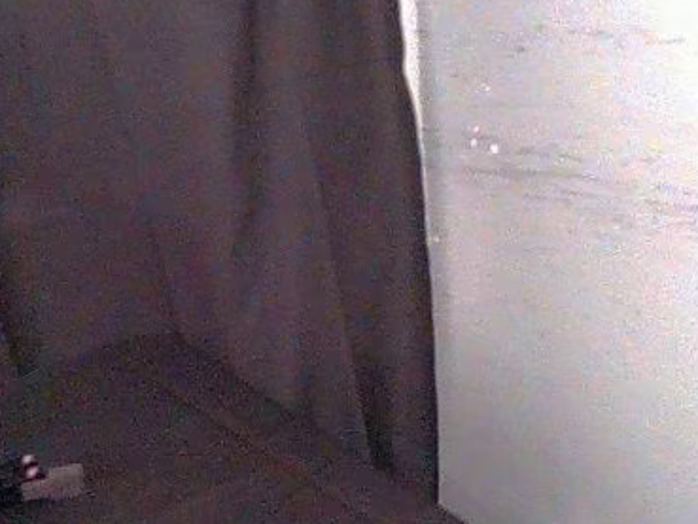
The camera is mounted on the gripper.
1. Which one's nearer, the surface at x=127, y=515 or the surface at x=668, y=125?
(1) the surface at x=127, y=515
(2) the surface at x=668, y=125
(1) the surface at x=127, y=515
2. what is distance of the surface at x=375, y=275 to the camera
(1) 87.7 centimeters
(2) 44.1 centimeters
(1) 87.7 centimeters
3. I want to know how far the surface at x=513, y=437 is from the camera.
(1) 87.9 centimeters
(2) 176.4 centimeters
(1) 87.9 centimeters
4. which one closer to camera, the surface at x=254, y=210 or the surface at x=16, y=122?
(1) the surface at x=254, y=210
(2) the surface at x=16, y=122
(2) the surface at x=16, y=122
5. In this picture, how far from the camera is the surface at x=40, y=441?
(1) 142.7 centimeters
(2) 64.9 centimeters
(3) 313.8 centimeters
(2) 64.9 centimeters
